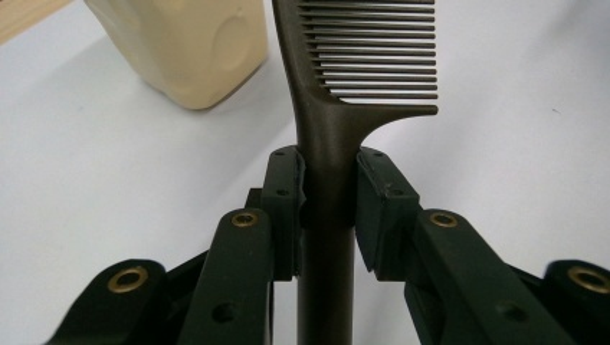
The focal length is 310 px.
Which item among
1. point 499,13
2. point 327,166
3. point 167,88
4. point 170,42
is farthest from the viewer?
point 499,13

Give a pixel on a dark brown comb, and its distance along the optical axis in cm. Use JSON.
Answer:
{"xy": [338, 108], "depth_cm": 9.4}

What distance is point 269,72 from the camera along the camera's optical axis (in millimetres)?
234

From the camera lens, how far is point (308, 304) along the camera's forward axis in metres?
0.098

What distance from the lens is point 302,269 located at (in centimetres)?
9.9

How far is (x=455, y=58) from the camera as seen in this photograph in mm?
237

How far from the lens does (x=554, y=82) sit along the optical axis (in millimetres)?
225

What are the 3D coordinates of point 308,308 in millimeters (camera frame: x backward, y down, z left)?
(-98, 43, -1)

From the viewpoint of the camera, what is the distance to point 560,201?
0.607 ft

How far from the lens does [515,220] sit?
180 millimetres

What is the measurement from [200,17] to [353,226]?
13.5 cm

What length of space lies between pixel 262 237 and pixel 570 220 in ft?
0.653

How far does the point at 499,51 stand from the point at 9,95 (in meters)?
0.372

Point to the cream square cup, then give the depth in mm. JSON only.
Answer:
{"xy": [186, 43], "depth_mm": 165}

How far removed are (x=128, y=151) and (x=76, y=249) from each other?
0.217 feet

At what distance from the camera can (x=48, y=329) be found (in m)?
0.160

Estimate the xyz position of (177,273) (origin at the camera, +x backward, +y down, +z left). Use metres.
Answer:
(-0.068, 0.022, 0.028)

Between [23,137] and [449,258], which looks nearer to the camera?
[449,258]

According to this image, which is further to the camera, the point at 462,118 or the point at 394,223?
the point at 462,118
